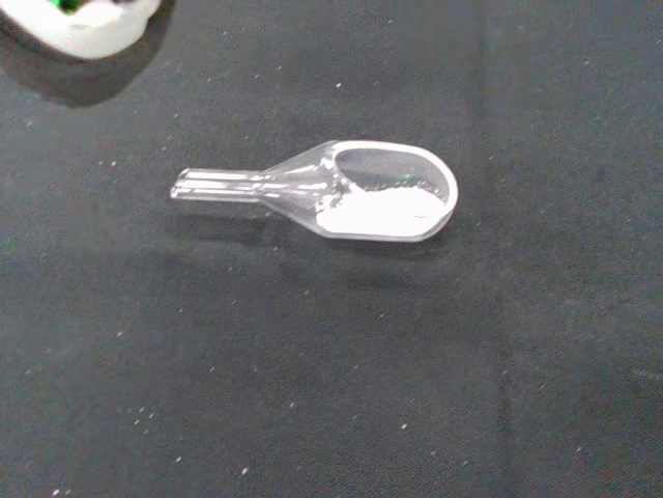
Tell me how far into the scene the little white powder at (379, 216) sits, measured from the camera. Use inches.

9.0 in.

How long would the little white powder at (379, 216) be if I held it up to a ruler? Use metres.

0.045 m.

